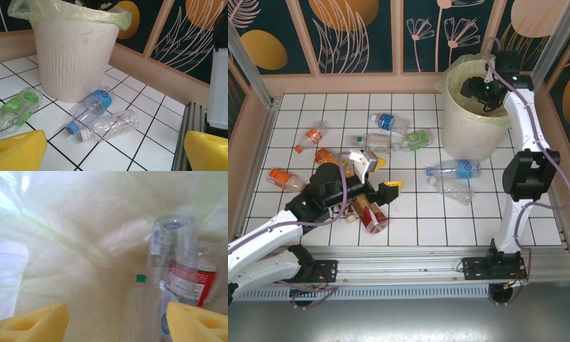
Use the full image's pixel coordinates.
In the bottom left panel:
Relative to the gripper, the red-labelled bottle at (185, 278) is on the right.
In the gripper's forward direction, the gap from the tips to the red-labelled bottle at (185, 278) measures 8.6 cm.
